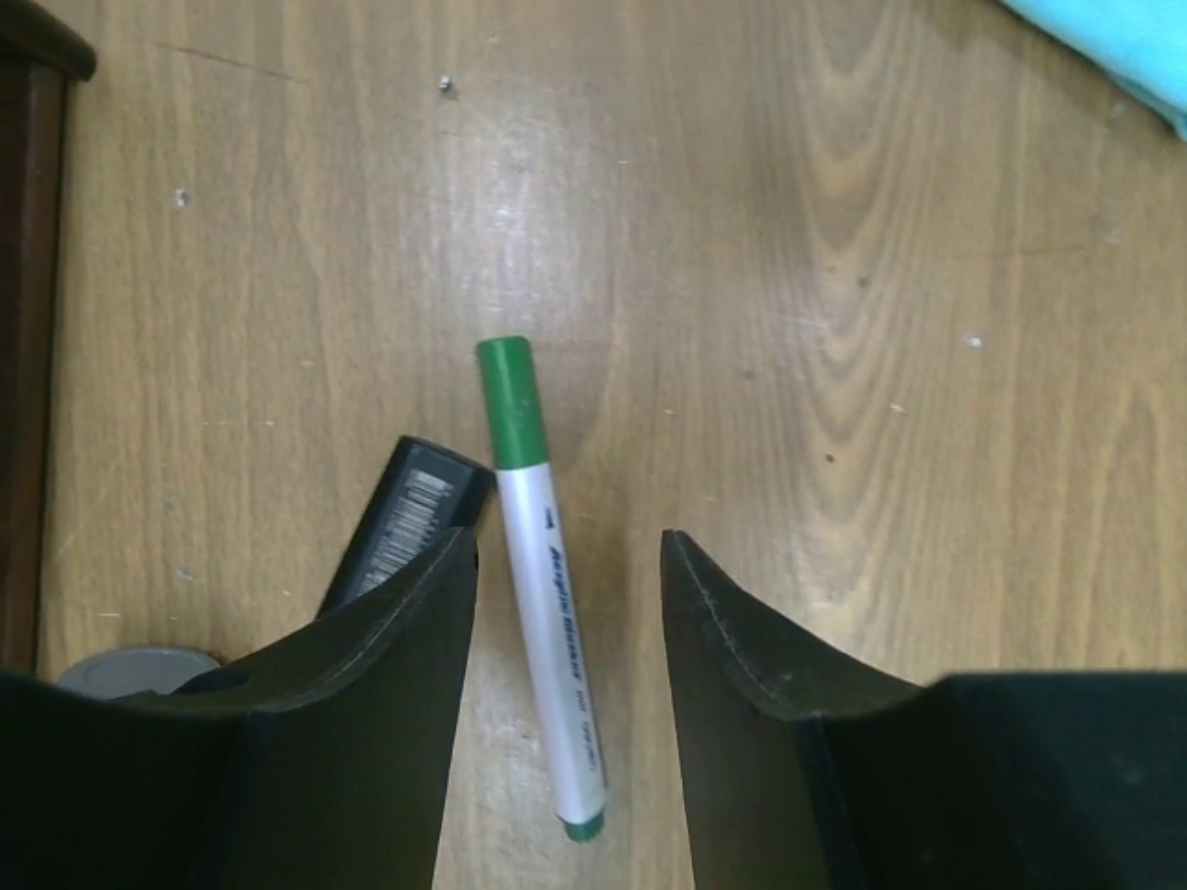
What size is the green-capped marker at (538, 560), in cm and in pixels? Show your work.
Actual span ≈ 12.2 cm
Edges: (500, 338), (586, 838)
Apparent span = √((586 - 500)² + (838 - 338)²) = 507 px
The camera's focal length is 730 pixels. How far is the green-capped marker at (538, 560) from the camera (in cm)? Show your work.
Distance from the camera = focal length × actual span / apparent span = 730 × 12.2 / 507 = 17.6 cm
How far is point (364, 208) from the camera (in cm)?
17.2
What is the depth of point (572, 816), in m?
0.17
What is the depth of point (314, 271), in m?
0.17
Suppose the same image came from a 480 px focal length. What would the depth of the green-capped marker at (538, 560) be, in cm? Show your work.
Distance from the camera = focal length × actual span / apparent span = 480 × 12.2 / 507 = 11.6 cm
